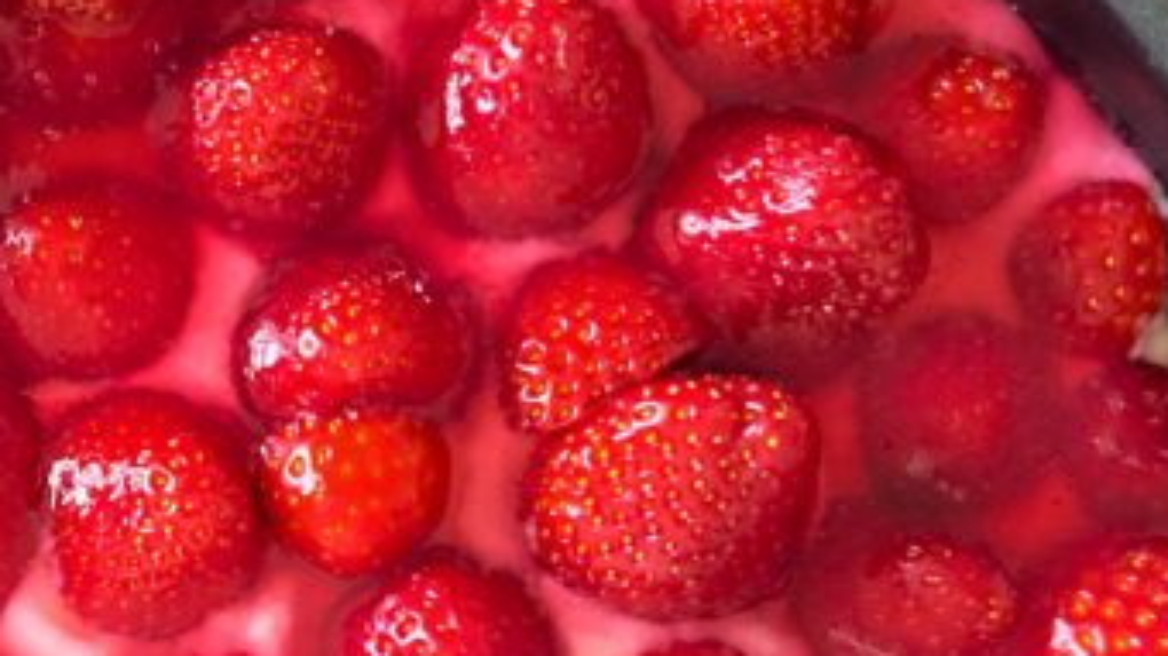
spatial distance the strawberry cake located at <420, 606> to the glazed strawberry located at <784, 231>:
6.8 centimeters
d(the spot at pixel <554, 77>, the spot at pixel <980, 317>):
6.9 centimeters
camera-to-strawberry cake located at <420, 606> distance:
41.3 centimeters
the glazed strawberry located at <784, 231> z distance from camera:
41.0 centimeters
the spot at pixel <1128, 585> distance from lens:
41.7 centimeters
